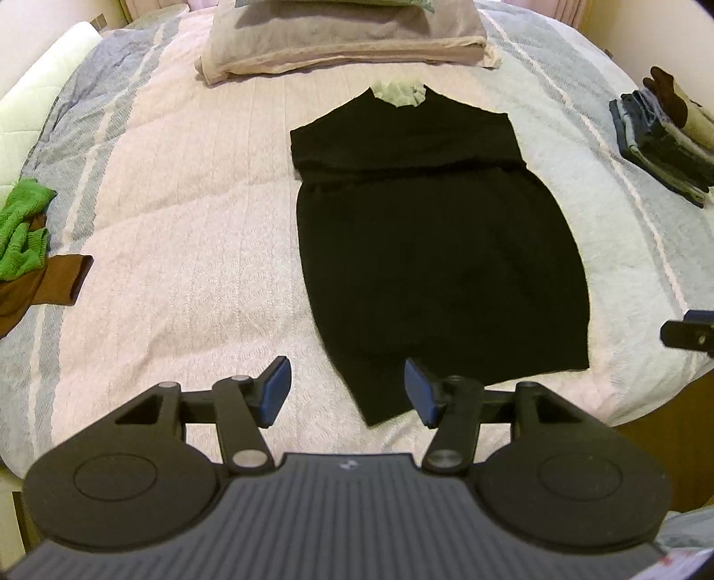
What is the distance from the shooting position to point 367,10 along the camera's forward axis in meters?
0.553

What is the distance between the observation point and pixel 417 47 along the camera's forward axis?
626mm

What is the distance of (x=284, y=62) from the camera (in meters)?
0.615

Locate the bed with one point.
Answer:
(178, 249)

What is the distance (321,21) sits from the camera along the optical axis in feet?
1.856

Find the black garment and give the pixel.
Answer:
[428,249]

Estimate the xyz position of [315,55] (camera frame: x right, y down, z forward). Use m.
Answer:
(-0.088, -0.541, 0.615)

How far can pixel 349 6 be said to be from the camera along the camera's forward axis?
0.541 metres

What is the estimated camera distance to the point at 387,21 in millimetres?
580

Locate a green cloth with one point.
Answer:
(22, 227)

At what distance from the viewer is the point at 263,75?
2.027 ft

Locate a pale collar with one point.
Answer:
(399, 93)

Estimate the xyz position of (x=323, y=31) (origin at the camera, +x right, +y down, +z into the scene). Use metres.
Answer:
(-0.069, -0.597, 0.584)

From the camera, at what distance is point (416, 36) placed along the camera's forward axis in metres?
0.614
